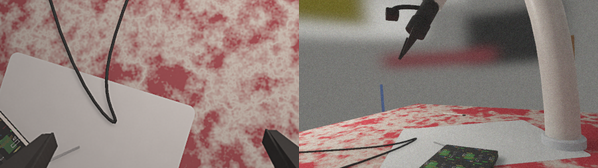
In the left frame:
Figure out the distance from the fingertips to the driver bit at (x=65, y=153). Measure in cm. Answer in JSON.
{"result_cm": 29.2}
